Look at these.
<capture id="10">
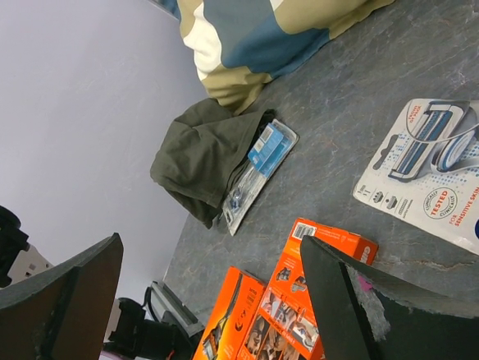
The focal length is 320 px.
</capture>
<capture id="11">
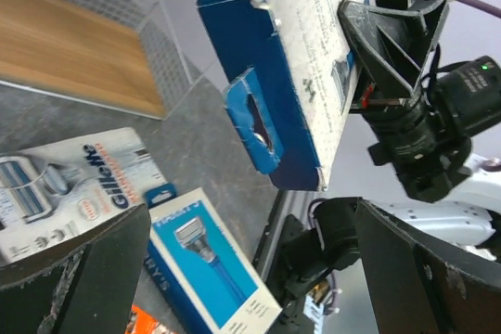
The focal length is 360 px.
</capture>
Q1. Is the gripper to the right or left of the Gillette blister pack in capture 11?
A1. Right.

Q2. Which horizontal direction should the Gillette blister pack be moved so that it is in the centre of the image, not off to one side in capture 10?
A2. Left.

